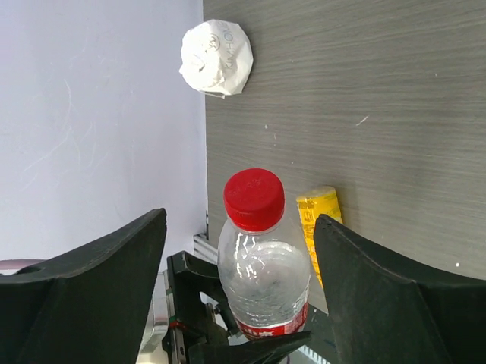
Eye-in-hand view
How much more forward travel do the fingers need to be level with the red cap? 0.8 centimeters
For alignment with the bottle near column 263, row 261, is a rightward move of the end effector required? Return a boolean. true
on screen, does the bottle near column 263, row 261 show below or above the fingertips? below
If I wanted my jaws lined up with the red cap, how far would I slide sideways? right: 0.8 centimeters
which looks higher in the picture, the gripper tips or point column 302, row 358 the gripper tips
